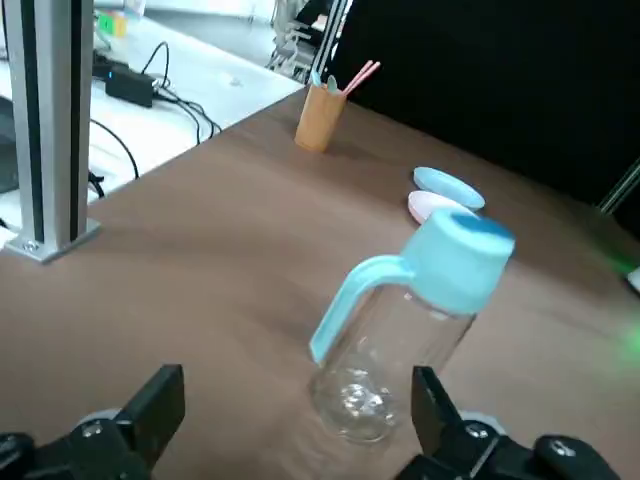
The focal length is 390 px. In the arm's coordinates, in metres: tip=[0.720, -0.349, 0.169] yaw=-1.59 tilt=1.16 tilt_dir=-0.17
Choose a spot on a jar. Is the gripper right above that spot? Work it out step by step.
Jar: at (385, 375)
Where the gripper would land: below the picture
Error right in the picture: about 0.090 m
Error up in the picture: about 0.096 m
Picture right, in the arm's axes = (cos(yaw), sin(yaw)) = (cos(-1.59), sin(-1.59)) = (-0.019, -1.000)
Picture up, in the arm's axes = (-sin(yaw), cos(yaw)) = (1.000, -0.019)
Move = error right * picture right + error up * picture up = 0.090 * (-0.019, -1.000) + 0.096 * (1.000, -0.019) = (0.094, -0.092) m
Goal = tip + move = (0.720, -0.349) + (0.094, -0.092) = (0.814, -0.441) m
Length of the move = sqrt(0.094^2 + (-0.092)^2) = 0.132 m
Lined up (within 0.02 m)? 0.132 >= 0.02, so no
